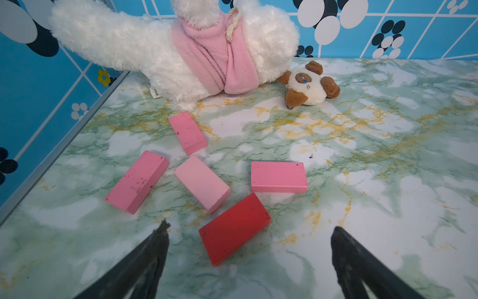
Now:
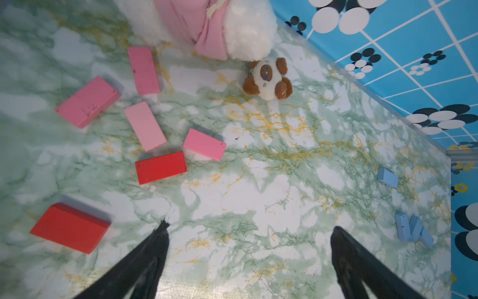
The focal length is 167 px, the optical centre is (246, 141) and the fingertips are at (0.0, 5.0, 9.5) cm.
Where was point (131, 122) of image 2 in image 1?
[185, 182]
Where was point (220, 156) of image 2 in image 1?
[305, 182]
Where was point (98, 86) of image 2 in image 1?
[146, 159]
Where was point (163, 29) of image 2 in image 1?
[194, 79]
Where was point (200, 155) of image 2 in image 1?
[277, 194]
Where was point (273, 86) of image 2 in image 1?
[318, 83]
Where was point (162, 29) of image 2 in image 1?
[193, 80]
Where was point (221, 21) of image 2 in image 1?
[241, 37]
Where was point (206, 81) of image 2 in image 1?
[247, 118]
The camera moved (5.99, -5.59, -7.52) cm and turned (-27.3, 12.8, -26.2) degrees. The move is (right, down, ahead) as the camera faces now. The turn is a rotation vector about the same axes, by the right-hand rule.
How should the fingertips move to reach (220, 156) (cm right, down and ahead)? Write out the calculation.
In image 1: (305, 182)
Lens distortion: small
With the camera's turn undone = (305, 182) rotated by (27.3, -12.8, 26.2) degrees = (260, 116)
Shift in x = 260 - 220 = 40 px
Pixels from centre = 260 - 246 = 14 px
Depth = (focal length * move right - pixels from centre * move ahead) / shift = (167 * 5.99 - 14 * (-7.52)) / 40 = (1000.33 - (-105.28)) / 40 = 1105.61 / 40 = 27.6 cm
Right of the camera = (x - centre x) * depth / focal length = (220 - 246) * 27.6 / 167 = -4.3 cm
Down from the camera = (y - centre y) * depth / focal length = (156 - 141) * 27.6 / 167 = 2.5 cm
From the fingertips = (right, down, depth) - fingertips = (-4.3, 2.5, 27.6) - (0.0, 5.0, 9.5) = (-4.3, -2.5, 18.1) cm
If I closed now, would that point be between the fingertips? no
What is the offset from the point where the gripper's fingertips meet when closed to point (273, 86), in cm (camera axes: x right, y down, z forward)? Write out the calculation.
In image 1: (318, 83)
Lens distortion: small
With the camera's turn undone = (318, 83) rotated by (27.3, -12.8, 26.2) degrees = (331, 25)
Shift in y = 25 - 86 = -61 px
Pixels from centre = 25 - 141 = -116 px
Depth = (focal length * move down - pixels from centre * move ahead) / shift = (167 * (-5.59) - (-116) * (-7.52)) / (-61) = (-933.53 - 872.32) / (-61) = -1805.85 / (-61) = 29.6 cm
Right of the camera ≈ 4.7 cm
Down from the camera ≈ -9.1 cm
From the fingertips = (right, down, depth) - fingertips = (4.7, -9.1, 29.6) - (0.0, 5.0, 9.5) = (4.7, -14.1, 20.1) cm
If I closed now, would that point be between the fingertips? no
